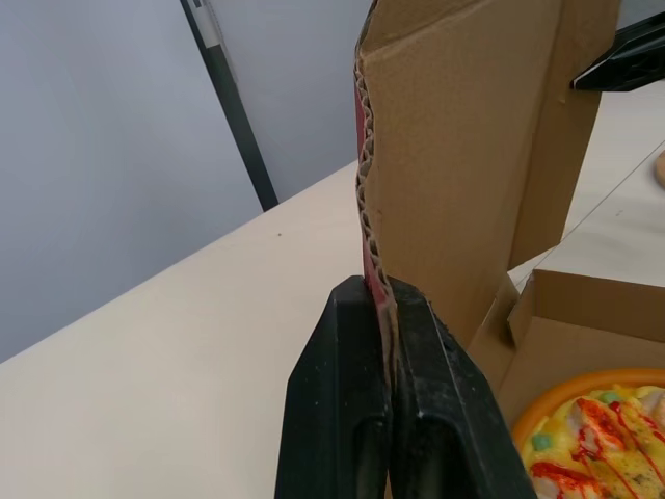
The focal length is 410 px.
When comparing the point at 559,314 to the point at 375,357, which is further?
the point at 559,314

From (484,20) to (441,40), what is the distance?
0.116 feet

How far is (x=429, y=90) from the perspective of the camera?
126 mm

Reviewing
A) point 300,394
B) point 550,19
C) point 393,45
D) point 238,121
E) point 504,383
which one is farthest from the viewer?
point 238,121

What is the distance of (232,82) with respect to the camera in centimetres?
74.6

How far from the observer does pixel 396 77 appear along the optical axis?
0.107 m

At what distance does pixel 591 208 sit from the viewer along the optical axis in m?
0.419

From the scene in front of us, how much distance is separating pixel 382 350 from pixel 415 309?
0.038ft

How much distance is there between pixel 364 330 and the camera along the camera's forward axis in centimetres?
6.9

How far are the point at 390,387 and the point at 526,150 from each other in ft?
0.754

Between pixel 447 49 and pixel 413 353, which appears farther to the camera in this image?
pixel 447 49

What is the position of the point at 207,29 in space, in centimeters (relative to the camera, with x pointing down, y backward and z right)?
(-37.6, -69.4, -21.5)

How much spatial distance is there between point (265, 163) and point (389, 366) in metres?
0.806

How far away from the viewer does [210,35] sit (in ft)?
2.298

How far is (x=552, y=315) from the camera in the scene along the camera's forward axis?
31.0 cm

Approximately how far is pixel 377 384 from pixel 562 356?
274 millimetres

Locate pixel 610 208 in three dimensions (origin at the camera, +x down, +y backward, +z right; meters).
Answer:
(-0.042, -0.411, 0.282)

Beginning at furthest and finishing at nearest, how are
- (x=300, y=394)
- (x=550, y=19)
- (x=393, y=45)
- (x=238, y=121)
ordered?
(x=238, y=121)
(x=550, y=19)
(x=393, y=45)
(x=300, y=394)

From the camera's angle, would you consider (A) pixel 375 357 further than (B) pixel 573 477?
No

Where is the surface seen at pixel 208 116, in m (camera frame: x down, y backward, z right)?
(-0.239, -0.734, -0.225)

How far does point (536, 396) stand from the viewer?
0.843 ft

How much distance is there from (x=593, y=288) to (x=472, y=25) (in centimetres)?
21.8

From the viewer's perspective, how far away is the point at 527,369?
27.9cm
